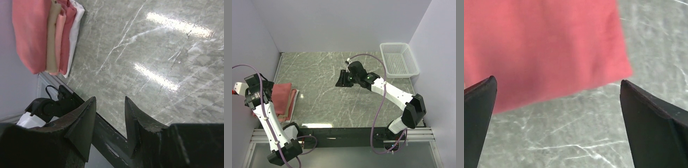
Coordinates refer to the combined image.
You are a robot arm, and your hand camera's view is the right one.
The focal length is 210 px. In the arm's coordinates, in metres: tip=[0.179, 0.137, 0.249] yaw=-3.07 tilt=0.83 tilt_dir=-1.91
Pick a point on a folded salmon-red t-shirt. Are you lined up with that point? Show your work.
Folded salmon-red t-shirt: at (530, 9)
Going straight down, the gripper lands at: (520, 59)
Offset right in the picture ≈ 0.014 m
Offset up in the picture ≈ 0.063 m
Picture right, in the arm's axes = (cos(yaw), sin(yaw)) = (cos(-3.07), sin(-3.07)) = (-0.997, -0.072)
Picture up, in the arm's axes = (-sin(yaw), cos(yaw)) = (0.072, -0.997)
Move = offset right × picture right + offset up × picture up = 0.014 × (-0.997, -0.072) + 0.063 × (0.072, -0.997) = (-0.009, -0.064) m
New position = tip + move = (0.179, 0.137) + (-0.009, -0.064) = (0.170, 0.073) m
Distance to move = √((-0.009)² + (-0.064)²) = 0.065 m
Lined up (within 0.02 m)? 0.065 ≥ 0.02, so no
